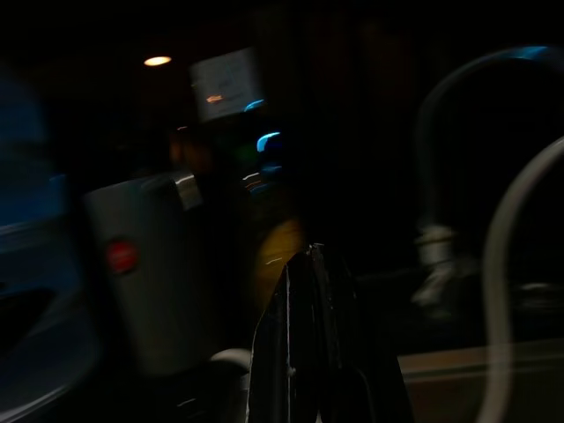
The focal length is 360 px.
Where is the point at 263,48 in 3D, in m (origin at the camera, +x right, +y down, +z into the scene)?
(-0.029, -0.208, 0.486)

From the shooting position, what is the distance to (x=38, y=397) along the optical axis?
41.1 centimetres

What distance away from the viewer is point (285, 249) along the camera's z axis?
1.488 feet

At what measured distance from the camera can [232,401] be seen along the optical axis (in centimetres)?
39.2

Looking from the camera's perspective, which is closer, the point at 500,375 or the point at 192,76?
the point at 500,375

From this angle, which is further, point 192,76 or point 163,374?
point 192,76

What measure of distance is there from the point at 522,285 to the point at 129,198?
1.581ft

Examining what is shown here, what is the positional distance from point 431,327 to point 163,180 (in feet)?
1.179

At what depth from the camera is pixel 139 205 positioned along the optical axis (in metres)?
0.408

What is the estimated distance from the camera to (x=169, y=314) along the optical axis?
1.388 feet

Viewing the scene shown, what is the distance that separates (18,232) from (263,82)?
0.350 metres

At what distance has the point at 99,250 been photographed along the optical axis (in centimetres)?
43.4

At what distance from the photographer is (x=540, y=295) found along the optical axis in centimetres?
41.8

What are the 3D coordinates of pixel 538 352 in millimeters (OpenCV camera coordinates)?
(263, 157, 371)

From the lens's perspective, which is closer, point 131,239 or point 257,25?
point 131,239

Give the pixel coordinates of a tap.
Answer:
(427, 145)

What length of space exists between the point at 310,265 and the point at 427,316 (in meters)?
0.408

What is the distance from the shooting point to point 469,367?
38.0 cm
